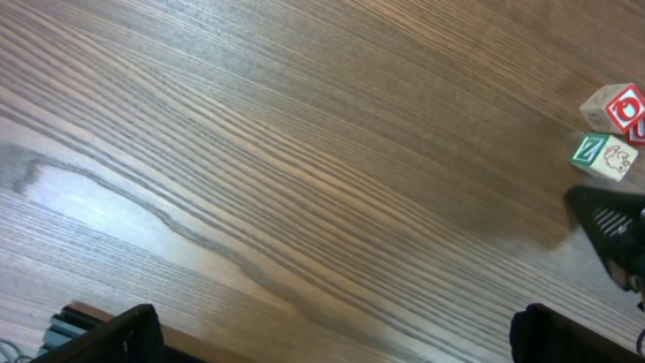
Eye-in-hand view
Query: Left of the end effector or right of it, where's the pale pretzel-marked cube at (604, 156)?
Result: right
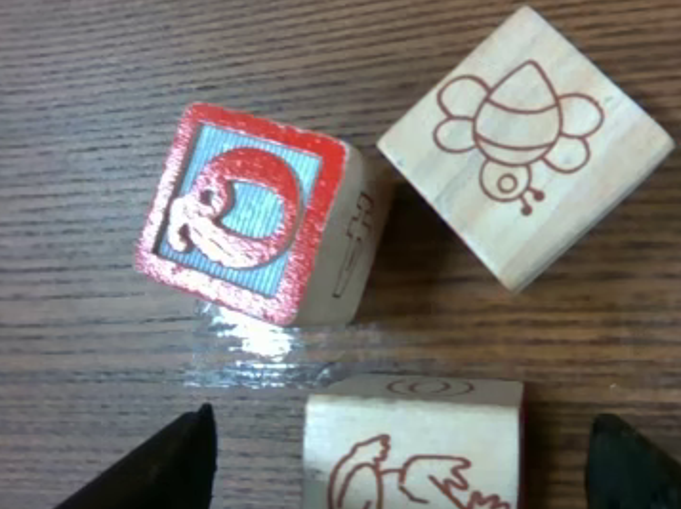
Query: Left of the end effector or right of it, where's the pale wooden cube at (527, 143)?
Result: right
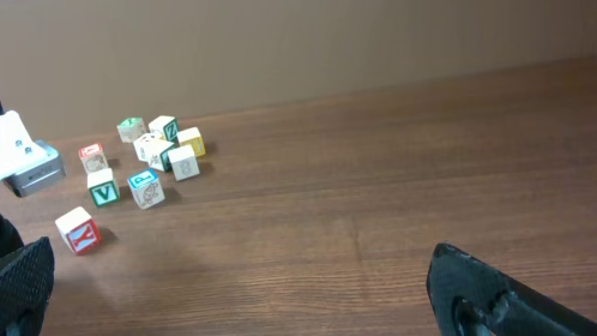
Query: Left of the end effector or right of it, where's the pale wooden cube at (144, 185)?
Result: left
